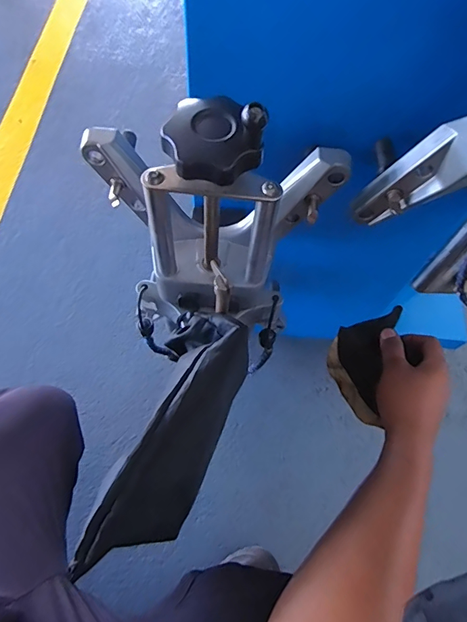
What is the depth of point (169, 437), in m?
0.409
